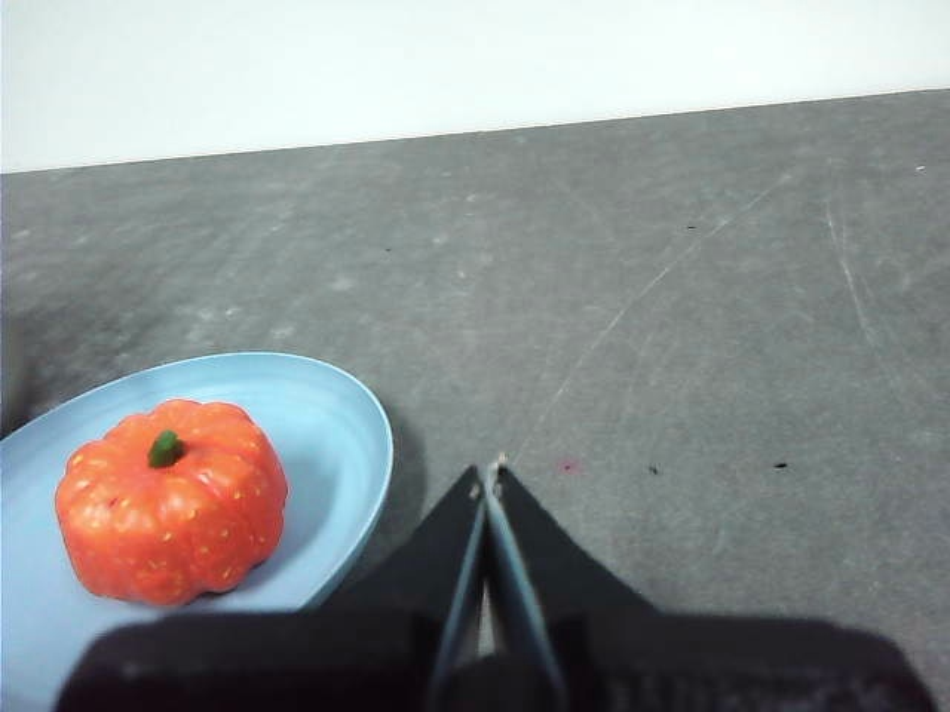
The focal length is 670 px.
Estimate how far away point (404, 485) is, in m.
0.303
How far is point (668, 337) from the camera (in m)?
0.375
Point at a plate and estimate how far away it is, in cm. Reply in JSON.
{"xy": [334, 430], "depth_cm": 32.9}
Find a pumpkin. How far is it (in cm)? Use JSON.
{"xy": [171, 500], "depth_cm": 23.3}
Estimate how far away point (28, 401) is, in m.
0.390
